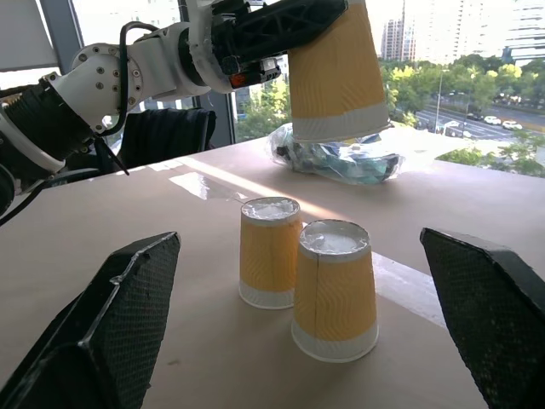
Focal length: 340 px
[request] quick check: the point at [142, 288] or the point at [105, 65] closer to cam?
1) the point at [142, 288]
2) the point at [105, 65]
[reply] 1) the point at [142, 288]
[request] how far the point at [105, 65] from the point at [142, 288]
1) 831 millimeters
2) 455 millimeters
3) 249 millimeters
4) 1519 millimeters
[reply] 3) 249 millimeters
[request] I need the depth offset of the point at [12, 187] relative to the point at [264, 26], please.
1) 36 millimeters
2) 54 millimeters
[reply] 2) 54 millimeters
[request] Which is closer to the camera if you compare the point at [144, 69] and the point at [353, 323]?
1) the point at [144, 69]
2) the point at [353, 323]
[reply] 2) the point at [353, 323]
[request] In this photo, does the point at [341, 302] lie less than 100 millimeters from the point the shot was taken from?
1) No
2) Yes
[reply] 1) No
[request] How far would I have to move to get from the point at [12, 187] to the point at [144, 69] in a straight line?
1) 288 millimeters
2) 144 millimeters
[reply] 2) 144 millimeters
